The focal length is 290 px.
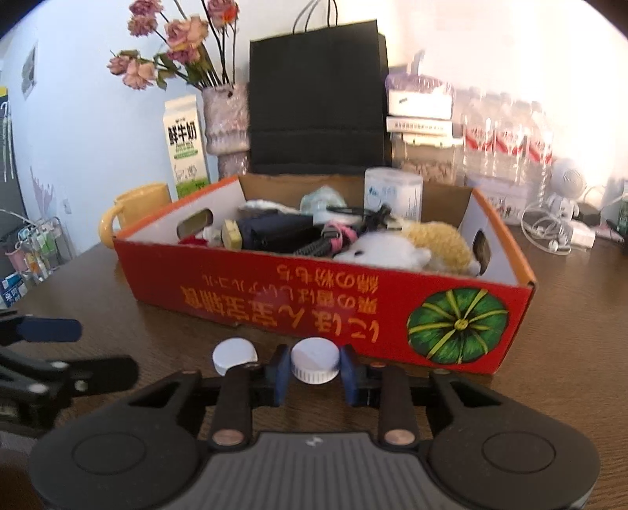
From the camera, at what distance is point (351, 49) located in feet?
1.183

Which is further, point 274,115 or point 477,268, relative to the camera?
point 274,115

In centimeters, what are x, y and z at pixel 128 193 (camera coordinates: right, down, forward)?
(-32.1, -15.4, 41.0)

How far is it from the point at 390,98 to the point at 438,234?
27.9cm

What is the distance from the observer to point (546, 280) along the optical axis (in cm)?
25.6

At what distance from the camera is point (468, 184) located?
0.416 m

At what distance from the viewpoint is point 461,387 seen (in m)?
0.076

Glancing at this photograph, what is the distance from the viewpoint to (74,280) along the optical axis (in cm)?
32.2

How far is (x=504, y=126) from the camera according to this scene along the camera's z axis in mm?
395

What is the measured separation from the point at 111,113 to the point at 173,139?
58.4 centimetres

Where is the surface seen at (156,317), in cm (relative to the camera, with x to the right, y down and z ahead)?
(-14.6, 3.2, 24.0)

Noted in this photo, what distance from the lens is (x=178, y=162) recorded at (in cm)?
52.1

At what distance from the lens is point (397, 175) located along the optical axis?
0.297 metres

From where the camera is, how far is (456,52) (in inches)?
14.84

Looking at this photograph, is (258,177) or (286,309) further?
(258,177)

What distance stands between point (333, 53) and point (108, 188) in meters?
1.016

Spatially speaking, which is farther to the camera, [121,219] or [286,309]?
[121,219]

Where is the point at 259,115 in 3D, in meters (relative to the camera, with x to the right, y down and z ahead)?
(-0.106, -0.320, 0.484)

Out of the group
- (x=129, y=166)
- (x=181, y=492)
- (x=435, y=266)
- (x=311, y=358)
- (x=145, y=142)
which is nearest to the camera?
(x=181, y=492)

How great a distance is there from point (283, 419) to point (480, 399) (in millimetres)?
116

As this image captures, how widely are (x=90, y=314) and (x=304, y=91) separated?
1.545 feet

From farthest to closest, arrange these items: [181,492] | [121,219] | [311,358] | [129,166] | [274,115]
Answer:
[129,166]
[274,115]
[121,219]
[311,358]
[181,492]

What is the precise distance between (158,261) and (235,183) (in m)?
0.229
